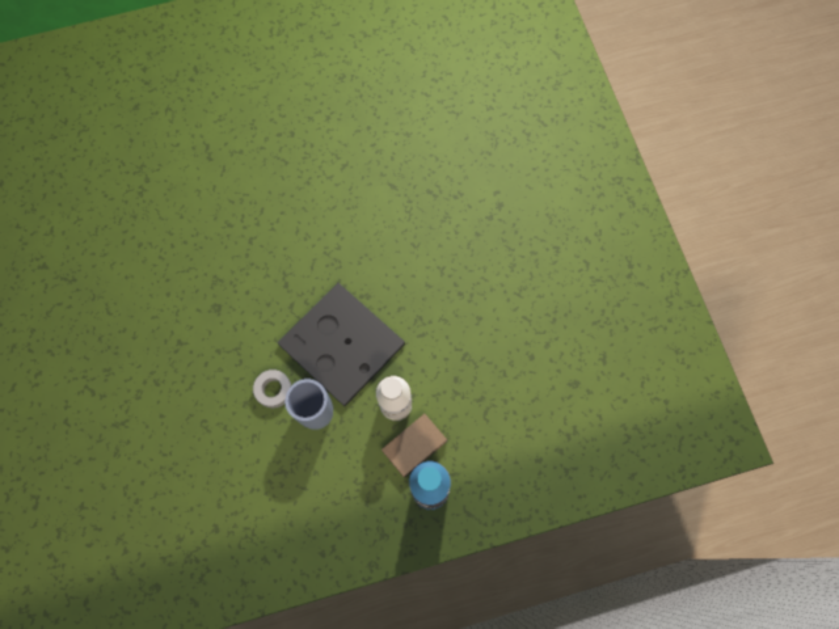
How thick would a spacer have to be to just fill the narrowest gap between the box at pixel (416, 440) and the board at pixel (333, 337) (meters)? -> 0.09 metres
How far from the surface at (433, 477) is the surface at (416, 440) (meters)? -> 0.17 metres
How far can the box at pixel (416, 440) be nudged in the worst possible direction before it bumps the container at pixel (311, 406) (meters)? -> 0.09 metres
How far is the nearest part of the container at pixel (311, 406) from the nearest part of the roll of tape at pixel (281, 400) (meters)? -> 0.02 metres
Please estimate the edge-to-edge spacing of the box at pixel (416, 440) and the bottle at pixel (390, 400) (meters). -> 0.02 metres
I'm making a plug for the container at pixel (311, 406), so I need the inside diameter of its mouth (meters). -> 0.05 metres
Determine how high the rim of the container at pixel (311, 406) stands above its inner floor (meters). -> 0.09 metres
